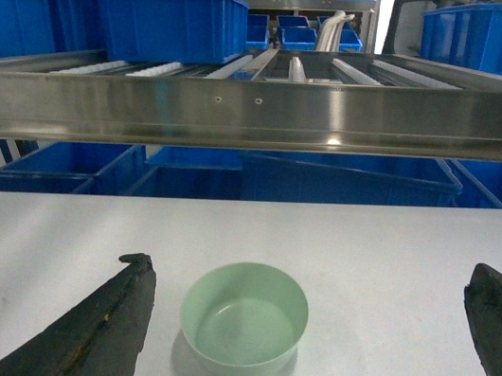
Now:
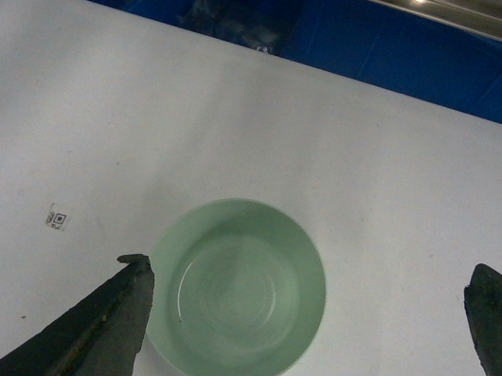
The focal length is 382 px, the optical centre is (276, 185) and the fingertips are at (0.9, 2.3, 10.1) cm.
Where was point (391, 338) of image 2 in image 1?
[366, 339]
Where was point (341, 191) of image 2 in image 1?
[300, 261]
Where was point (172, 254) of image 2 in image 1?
[198, 306]
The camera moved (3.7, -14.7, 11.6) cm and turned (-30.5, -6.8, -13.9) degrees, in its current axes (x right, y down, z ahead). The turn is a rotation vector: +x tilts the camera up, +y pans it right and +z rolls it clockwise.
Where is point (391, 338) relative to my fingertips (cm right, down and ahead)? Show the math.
Same point in image 1: (366, 339)
Lens distortion: small
Without the rotation = (366, 339) rotated by (30.5, 6.8, 13.9) degrees = (393, 152)
Parallax in y = 152 − 338 = -186 px
Pixels from centre = 152 − 185 = -33 px
Depth = (focal length × move down − pixels from centre × move ahead) ÷ parallax = (382 × (-14.7) − (-33) × 11.6) ÷ (-186) = (-5615.4 − (-382.8)) ÷ (-186) = -5232.6 ÷ (-186) = 28.1 cm
Right of the camera = (x − centre x) × depth ÷ focal length = (391 − 276) × 28.1 ÷ 382 = 8.5 cm
Down from the camera = (y − centre y) × depth ÷ focal length = (338 − 185) × 28.1 ÷ 382 = 11.3 cm
From the fingertips = (right, down, depth) − fingertips = (8.5, 11.3, 28.1) − (0.9, 2.3, 10.1) = (7.6, 9.0, 18.0) cm
Between the fingers? no
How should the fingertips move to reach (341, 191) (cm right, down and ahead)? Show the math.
Same point in image 1: (300, 261)
Lens distortion: small
Without the rotation = (300, 261) rotated by (30.5, 6.8, 13.9) degrees = (354, 63)
Parallax in y = 63 − 191 = -128 px
Pixels from centre = 63 − 185 = -122 px
Depth = (focal length × move down − pixels from centre × move ahead) ÷ parallax = (382 × (-14.7) − (-122) × 11.6) ÷ (-128) = (-5615.4 − (-1415.2)) ÷ (-128) = -4200.2 ÷ (-128) = 32.8 cm
Right of the camera = (x − centre x) × depth ÷ focal length = (341 − 276) × 32.8 ÷ 382 = 5.6 cm
Down from the camera = (y − centre y) × depth ÷ focal length = (191 − 185) × 32.8 ÷ 382 = 0.5 cm
From the fingertips = (right, down, depth) − fingertips = (5.6, 0.5, 32.8) − (0.9, 2.3, 10.1) = (4.7, -1.8, 22.7) cm
Between the fingers? no
